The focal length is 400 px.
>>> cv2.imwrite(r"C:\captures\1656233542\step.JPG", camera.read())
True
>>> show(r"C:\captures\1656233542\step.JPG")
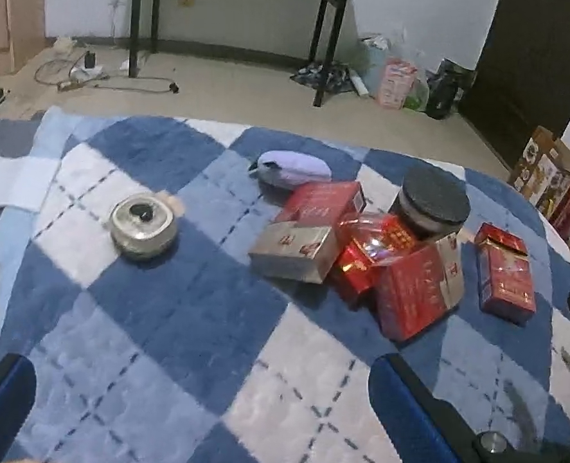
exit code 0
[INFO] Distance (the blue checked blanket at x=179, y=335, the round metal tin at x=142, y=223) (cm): 8
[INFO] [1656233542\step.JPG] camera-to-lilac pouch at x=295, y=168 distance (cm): 33
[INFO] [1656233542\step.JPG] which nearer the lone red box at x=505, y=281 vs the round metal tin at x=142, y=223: round metal tin
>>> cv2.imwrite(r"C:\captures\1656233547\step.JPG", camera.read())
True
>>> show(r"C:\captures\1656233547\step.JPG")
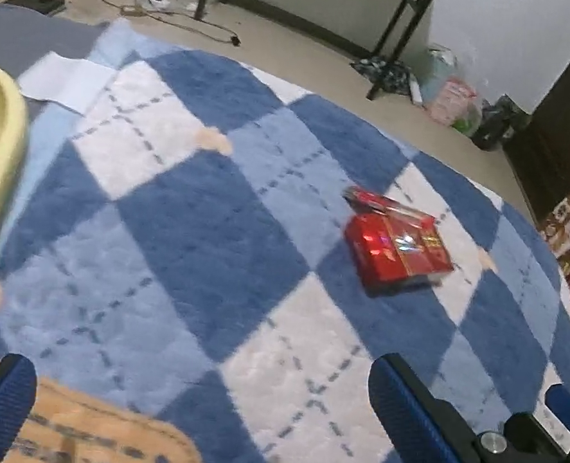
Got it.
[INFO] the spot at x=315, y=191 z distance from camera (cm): 33
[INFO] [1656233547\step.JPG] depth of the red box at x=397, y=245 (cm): 30
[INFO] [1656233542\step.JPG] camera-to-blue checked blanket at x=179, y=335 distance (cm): 24
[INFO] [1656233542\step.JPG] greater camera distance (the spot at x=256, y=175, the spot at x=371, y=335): spot at x=256, y=175
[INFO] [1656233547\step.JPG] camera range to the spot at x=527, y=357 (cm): 33
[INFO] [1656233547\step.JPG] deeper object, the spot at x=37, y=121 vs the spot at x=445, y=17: spot at x=445, y=17
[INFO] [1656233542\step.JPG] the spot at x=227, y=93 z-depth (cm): 166
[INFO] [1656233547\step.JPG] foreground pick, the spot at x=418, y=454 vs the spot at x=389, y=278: spot at x=418, y=454
